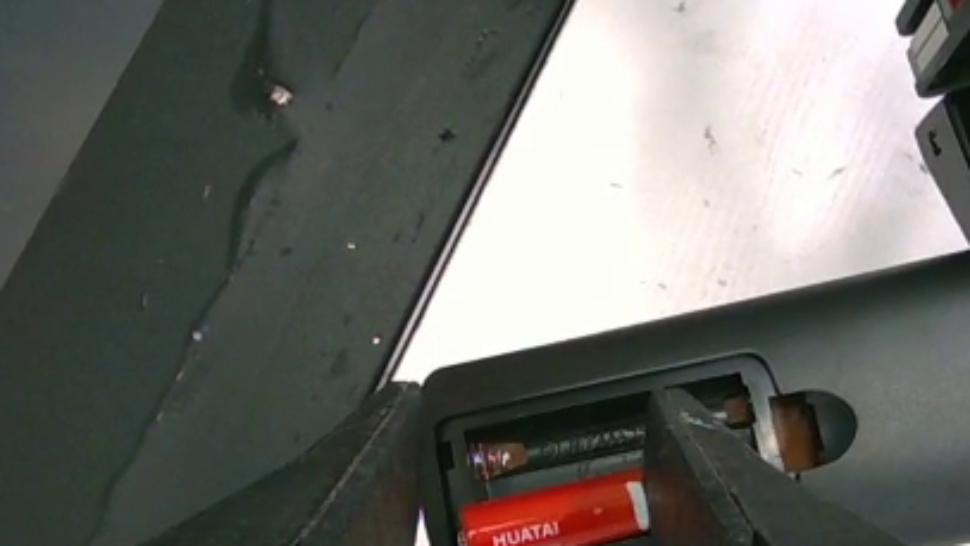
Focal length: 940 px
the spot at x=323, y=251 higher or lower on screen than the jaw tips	higher
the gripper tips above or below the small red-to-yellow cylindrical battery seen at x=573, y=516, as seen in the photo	above
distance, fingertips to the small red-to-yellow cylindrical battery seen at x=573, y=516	17 mm
